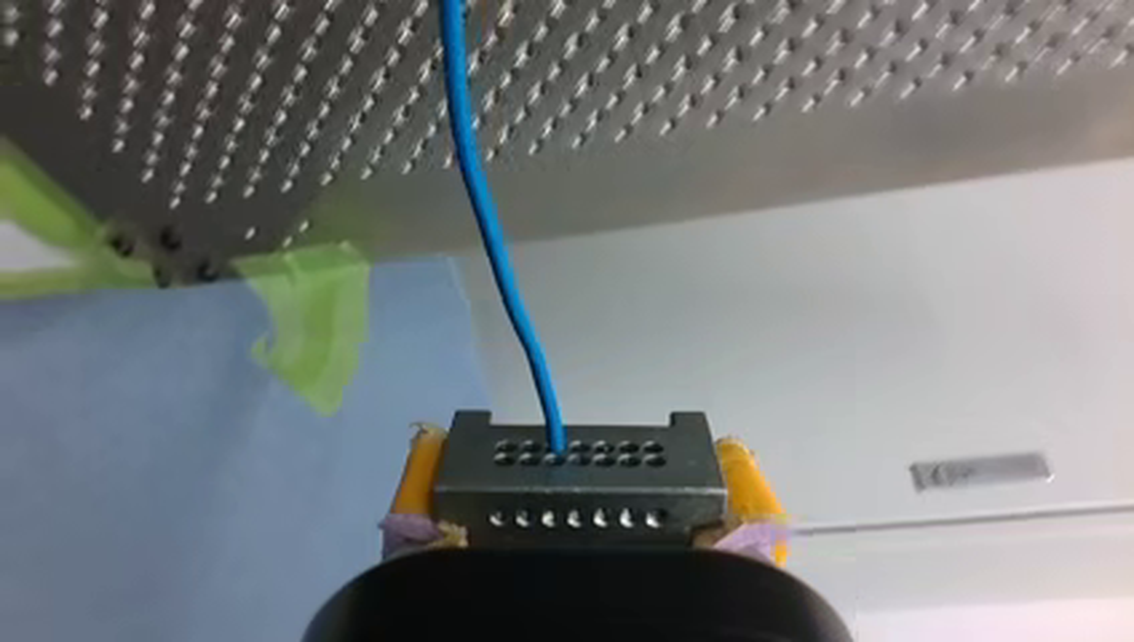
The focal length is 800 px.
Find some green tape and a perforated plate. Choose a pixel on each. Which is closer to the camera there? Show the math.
Green tape: pixel (308, 282), depth ≈ 43.3 cm
Perforated plate: pixel (207, 113), depth ≈ 34.3 cm
Compare the depths: 34.3 < 43.3
Closer to the camera: perforated plate
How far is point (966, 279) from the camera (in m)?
0.703
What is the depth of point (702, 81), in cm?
32.6
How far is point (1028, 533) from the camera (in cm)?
70.2
